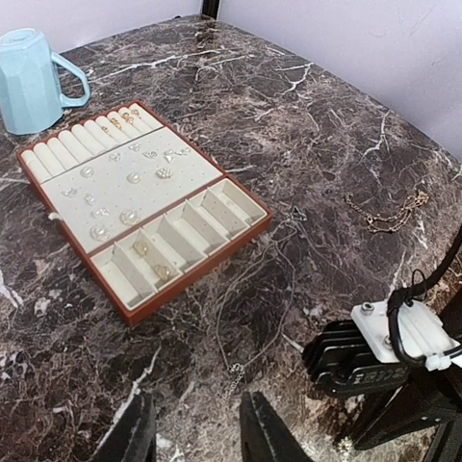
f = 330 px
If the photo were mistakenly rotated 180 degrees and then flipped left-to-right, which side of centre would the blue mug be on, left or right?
Left.

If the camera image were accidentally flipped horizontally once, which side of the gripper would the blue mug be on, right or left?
Right.

